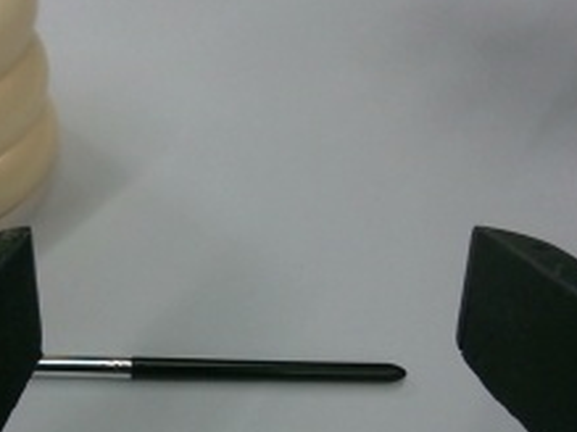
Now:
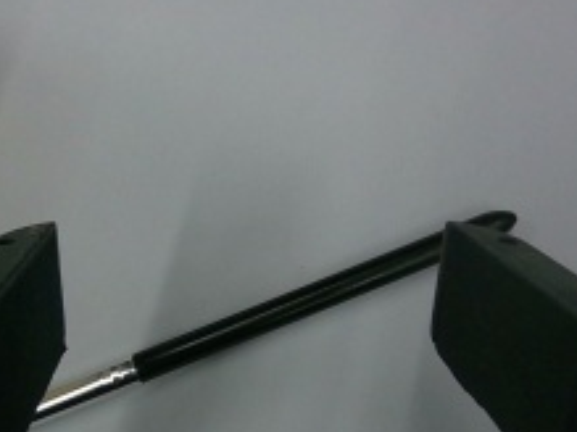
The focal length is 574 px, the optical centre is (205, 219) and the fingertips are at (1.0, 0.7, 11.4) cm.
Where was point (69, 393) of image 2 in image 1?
[74, 361]
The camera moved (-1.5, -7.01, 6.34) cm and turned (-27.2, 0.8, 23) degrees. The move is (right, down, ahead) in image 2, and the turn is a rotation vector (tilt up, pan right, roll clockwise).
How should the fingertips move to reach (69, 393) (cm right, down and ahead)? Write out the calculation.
Match in image 1: (74, 361)
Lens distortion: small
Corrected for the turn = (74, 361) rotated by (27.2, -0.8, -23) degrees = (79, 132)
Parallax in y = 132 - 393 = -261 px
Pixels from centre = 132 - 219 = -87 px
Depth = (focal length · move down - pixels from centre · move ahead) / parallax = (574 · (-7.01) - (-87) · 6.34) / (-261) = (-4023.74 - (-551.58)) / (-261) = -3472.16 / (-261) = 13.3 cm
Right of the camera = (x - centre x) · depth / focal length = (69 - 205) · 13.3 / 574 = -3.2 cm
Down from the camera = (y - centre y) · depth / focal length = (393 - 219) · 13.3 / 574 = 4.0 cm
From the fingertips = (right, down, depth) - fingertips = (-3.2, 4.0, 13.3) - (1.0, 0.7, 11.4) = (-4.2, 3.3, 1.9) cm
Is that point where the fingertips would close? no
